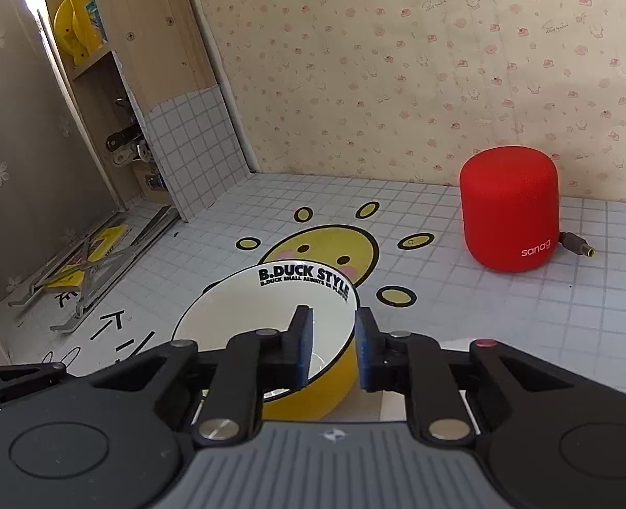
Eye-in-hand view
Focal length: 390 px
**What's the range from the camera to the red speaker?**
0.245 metres

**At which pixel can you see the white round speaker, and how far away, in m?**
I don't see the white round speaker anywhere in the frame.

